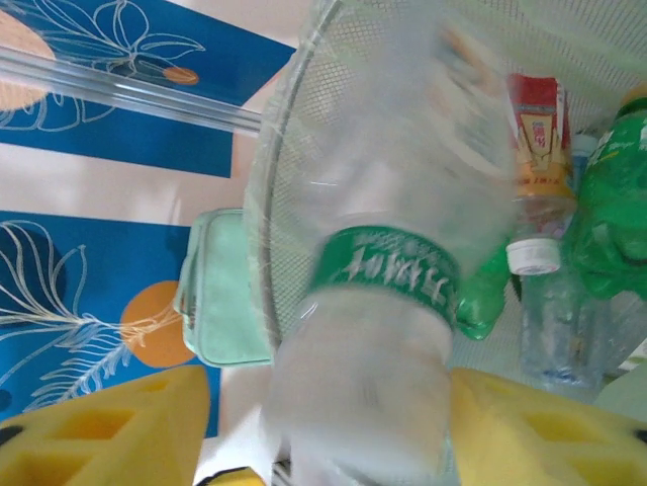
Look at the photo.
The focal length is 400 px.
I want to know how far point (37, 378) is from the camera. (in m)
0.638 metres
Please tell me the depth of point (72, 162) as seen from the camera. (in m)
0.677 metres
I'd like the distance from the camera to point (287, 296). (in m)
0.277 metres
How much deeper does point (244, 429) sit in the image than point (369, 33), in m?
0.578 metres
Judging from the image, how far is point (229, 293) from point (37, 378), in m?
0.343 metres
